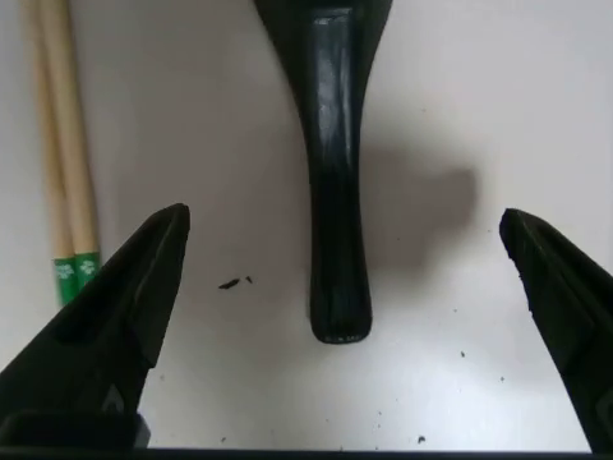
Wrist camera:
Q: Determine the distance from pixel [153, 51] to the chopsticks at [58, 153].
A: Somewhere around 0.049 m.
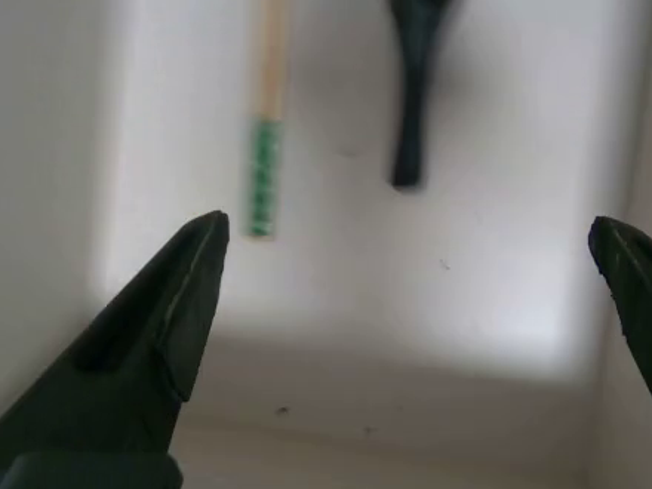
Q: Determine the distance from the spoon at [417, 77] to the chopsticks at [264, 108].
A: Somewhere around 0.097 m.
